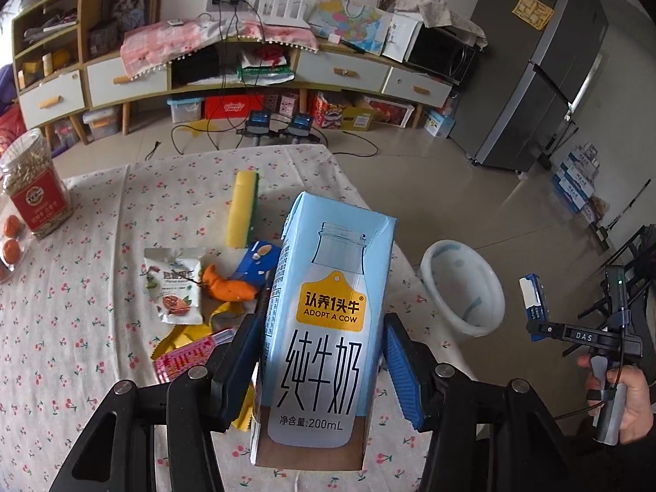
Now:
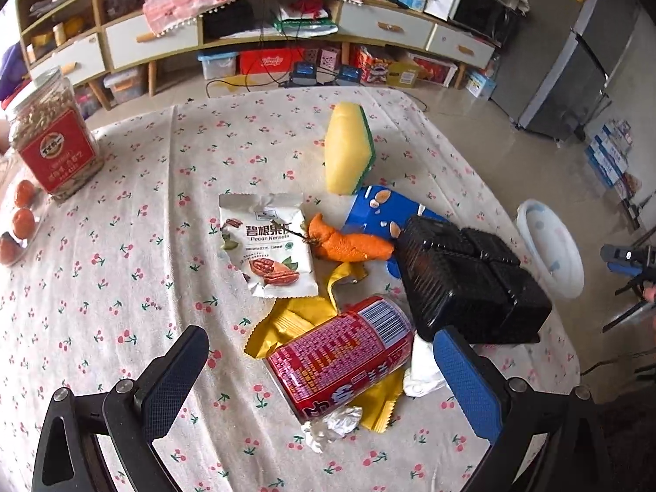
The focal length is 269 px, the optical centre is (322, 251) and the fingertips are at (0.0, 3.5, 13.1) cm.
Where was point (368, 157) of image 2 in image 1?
[249, 220]
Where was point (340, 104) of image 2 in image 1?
[241, 173]
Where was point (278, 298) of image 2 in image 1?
[176, 324]
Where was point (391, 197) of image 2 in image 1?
[271, 250]
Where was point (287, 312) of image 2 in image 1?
[182, 334]
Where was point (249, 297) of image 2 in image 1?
[159, 322]
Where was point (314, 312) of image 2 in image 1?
[198, 335]
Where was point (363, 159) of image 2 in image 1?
[245, 222]
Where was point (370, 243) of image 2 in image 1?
[241, 288]
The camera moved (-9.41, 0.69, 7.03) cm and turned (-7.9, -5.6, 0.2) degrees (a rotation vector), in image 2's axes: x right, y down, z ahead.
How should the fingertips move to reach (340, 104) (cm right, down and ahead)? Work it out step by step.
Match in image 1: (241, 173)
Lens distortion: too large to triangulate
Depth ≈ 24.8 cm
Right of the camera ≈ 1.8 cm
Down from the camera ≈ -15.2 cm
From the fingertips = (right, down, depth) - fingertips = (1.8, -15.2, 24.8) - (0.0, 3.5, 13.1) = (1.8, -18.7, 11.7) cm
If I closed now, would that point be between the fingertips? no
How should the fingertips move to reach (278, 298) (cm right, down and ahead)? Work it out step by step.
Match in image 1: (176, 324)
Lens distortion: too large to triangulate
Depth ≈ 19.4 cm
Right of the camera ≈ -3.3 cm
Down from the camera ≈ 3.5 cm
From the fingertips = (right, down, depth) - fingertips = (-3.3, 3.5, 19.4) - (0.0, 3.5, 13.1) = (-3.3, 0.0, 6.3) cm
If I closed now, would that point be between the fingertips? no
